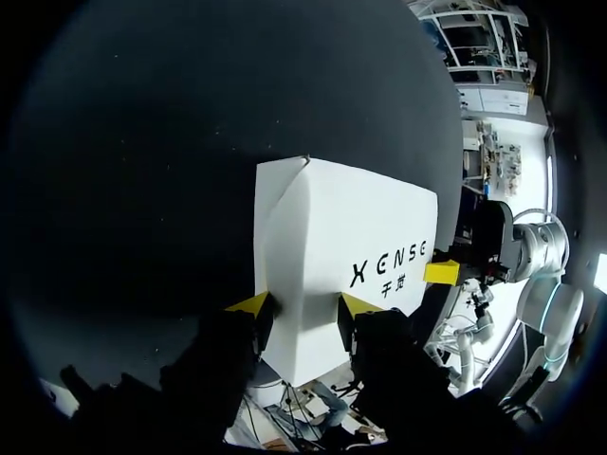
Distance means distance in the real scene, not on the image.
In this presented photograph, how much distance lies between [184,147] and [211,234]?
48 mm

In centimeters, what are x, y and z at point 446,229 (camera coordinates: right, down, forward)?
(35.0, 1.7, 41.0)

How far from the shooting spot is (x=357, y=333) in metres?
0.07

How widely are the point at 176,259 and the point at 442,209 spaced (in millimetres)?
450

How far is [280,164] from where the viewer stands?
9.0 centimetres

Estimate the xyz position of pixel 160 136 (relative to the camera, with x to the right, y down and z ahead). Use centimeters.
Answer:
(-7.0, -4.2, 7.1)

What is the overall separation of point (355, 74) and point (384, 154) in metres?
0.08

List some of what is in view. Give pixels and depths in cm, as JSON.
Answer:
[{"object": "box", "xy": [341, 238], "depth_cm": 9.9}]

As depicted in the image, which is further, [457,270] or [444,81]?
[444,81]

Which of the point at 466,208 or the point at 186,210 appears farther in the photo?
the point at 466,208

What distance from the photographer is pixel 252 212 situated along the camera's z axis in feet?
0.36

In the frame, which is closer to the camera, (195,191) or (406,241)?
(195,191)

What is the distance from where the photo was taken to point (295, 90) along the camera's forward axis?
4.34 inches

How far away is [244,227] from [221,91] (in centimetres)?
7.8

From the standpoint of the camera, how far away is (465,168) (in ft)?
9.22

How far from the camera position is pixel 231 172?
9.9 centimetres

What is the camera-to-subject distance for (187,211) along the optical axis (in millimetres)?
88

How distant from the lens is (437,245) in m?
0.38
